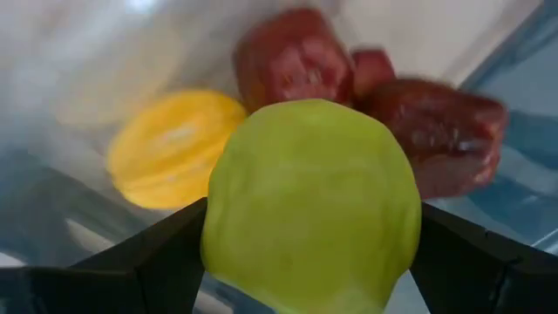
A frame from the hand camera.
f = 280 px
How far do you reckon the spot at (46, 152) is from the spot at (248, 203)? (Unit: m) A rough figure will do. About 0.24 metres.
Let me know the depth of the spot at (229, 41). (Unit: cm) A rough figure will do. About 23 centimetres.
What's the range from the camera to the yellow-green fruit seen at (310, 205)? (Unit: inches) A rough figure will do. About 3 inches.
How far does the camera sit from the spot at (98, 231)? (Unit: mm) About 246 millimetres.
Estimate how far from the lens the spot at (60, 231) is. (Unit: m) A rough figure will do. About 0.24 metres.
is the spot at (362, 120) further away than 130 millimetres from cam No.
